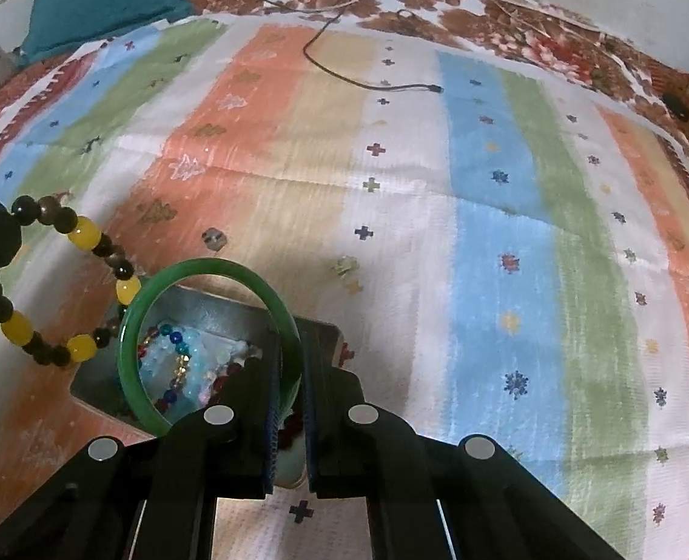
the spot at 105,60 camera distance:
47.2cm
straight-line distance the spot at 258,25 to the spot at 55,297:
57.4cm
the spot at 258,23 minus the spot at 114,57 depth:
8.1cm
